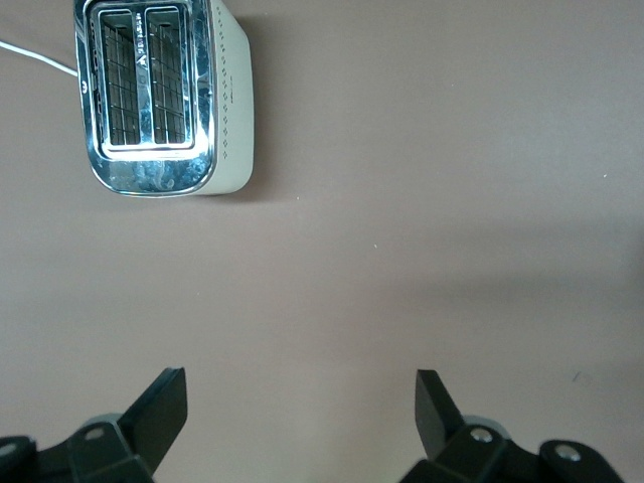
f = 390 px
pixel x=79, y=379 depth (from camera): 672 millimeters.
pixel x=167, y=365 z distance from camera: 654 millimeters.
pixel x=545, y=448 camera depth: 100 millimeters.
